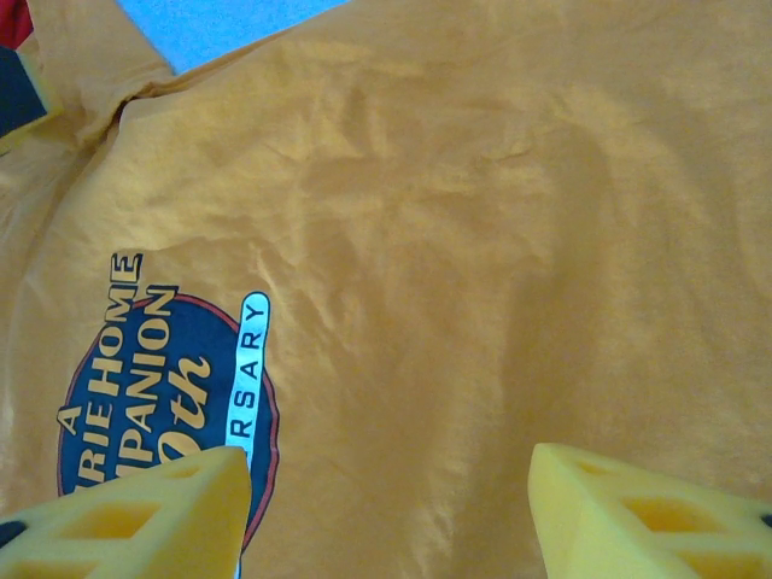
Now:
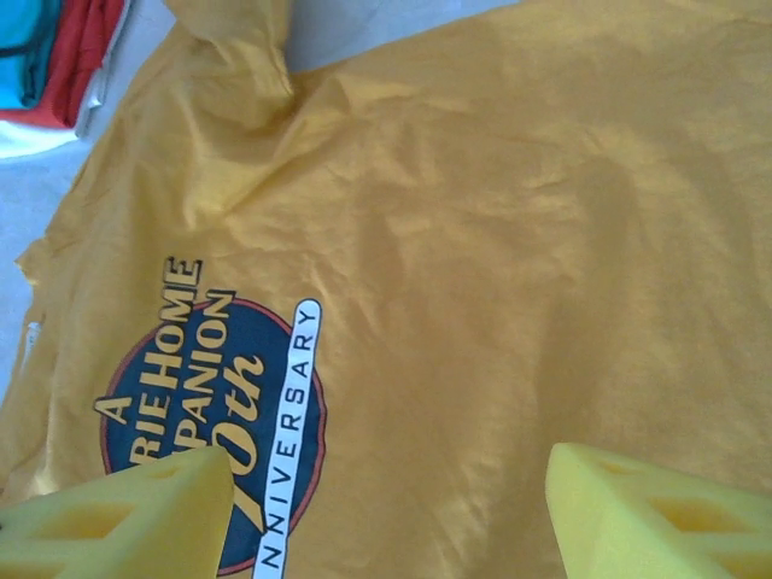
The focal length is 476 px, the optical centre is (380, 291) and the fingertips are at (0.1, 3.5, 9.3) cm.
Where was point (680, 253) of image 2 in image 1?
[657, 227]
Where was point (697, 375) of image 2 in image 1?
[678, 362]
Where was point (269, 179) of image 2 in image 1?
[210, 161]
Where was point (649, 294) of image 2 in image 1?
[624, 274]
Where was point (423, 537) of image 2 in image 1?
[385, 552]
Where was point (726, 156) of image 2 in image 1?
[706, 115]
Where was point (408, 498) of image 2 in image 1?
[367, 508]
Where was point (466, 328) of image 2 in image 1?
[425, 319]
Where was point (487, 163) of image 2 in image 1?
[444, 134]
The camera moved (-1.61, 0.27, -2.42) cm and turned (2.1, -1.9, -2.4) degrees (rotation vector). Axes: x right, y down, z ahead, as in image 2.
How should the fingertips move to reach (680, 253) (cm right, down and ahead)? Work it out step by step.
Match in image 1: (657, 227)
Lens distortion: small
With the camera's turn undone = (657, 227) rotated by (-2.1, 1.9, 2.4) degrees = (680, 256)
Shift in y = 256 - 253 = 3 px, too small to triangulate
Depth by eye ~ 20.4 cm
Right of the camera = (x - centre x) * depth / focal length = (680 - 380) * 20.4 / 476 = 12.9 cm
Down from the camera = (y - centre y) * depth / focal length = (253 - 291) * 20.4 / 476 = -1.6 cm
Offset = (right, down, depth) - fingertips = (12.9, -1.6, 20.4) - (0.1, 3.5, 9.3) = (12.8, -5.1, 11.1) cm
Would the fingertips close on that exact spot? no
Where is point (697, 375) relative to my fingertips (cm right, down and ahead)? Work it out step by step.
Match in image 1: (678, 362)
Lens distortion: small
With the camera's turn undone = (678, 362) rotated by (-2.1, 1.9, 2.4) degrees = (699, 395)
Shift in y = 395 - 375 = 20 px
Pixels from centre = 395 - 291 = 104 px
Depth = (focal length * move down - pixels from centre * move ahead) / shift = (476 * 0.27 - 104 * (-2.42)) / 20 = (128.52 - (-251.68)) / 20 = 380.2 / 20 = 19.0 cm
Right of the camera ~ 12.8 cm
Down from the camera ~ 3.4 cm
Offset = (right, down, depth) - fingertips = (12.8, 3.4, 19.0) - (0.1, 3.5, 9.3) = (12.7, -0.1, 9.7) cm
Would the fingertips close on that exact spot? no
